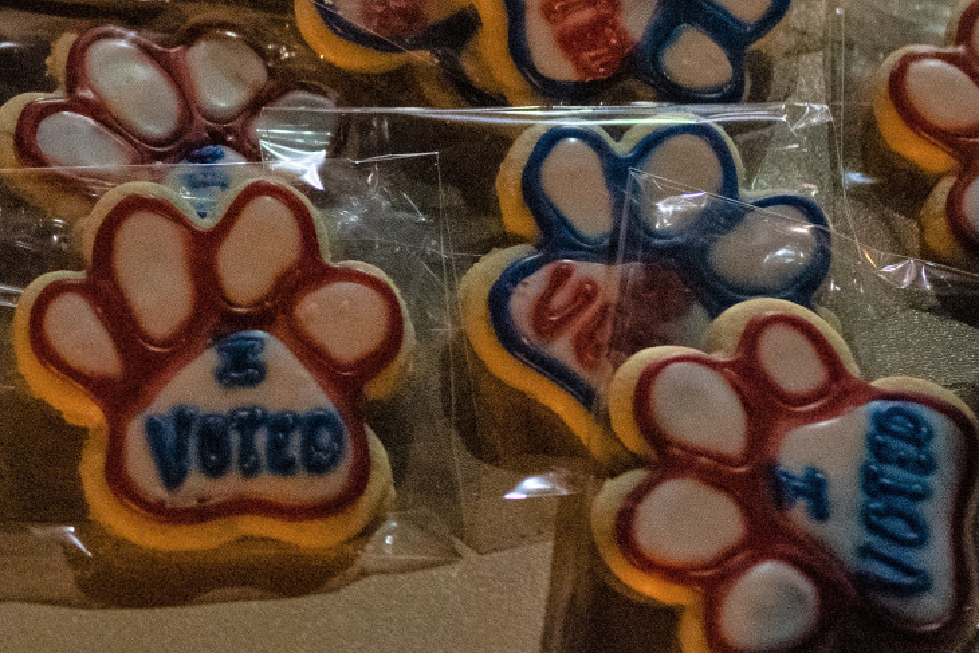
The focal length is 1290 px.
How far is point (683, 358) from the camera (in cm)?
27.3
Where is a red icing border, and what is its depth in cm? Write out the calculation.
Position in the image: (212, 329)
Edges: (35, 302), (376, 374)
Apparent span = √((376 - 35)² + (374 - 302)²) = 349 px
Actual span ≈ 7.4 cm
Depth = focal length · actual span / apparent span = 1290 · 7.4 / 349 = 27.4 cm
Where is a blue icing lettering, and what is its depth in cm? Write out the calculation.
Position in the image: (243, 443)
Edges: (149, 445), (345, 440)
Apparent span = √((345 - 149)² + (445 - 440)²) = 196 px
Actual span ≈ 4.1 cm
Depth = focal length · actual span / apparent span = 1290 · 4.1 / 196 = 27.0 cm
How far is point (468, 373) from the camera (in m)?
0.30
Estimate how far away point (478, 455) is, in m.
0.30
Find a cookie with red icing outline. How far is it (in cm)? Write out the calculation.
Position in the image: (217, 369)
Edges: (86, 254), (378, 511)
Apparent span = √((378 - 86)² + (511 - 254)²) = 389 px
Actual span ≈ 8.2 cm
Depth = focal length · actual span / apparent span = 1290 · 8.2 / 389 = 27.2 cm
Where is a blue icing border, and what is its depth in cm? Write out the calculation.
Position in the image: (641, 240)
Edges: (491, 286), (821, 211)
Apparent span = √((821 - 491)² + (286 - 211)²) = 338 px
Actual span ≈ 7.7 cm
Depth = focal length · actual span / apparent span = 1290 · 7.7 / 338 = 29.4 cm
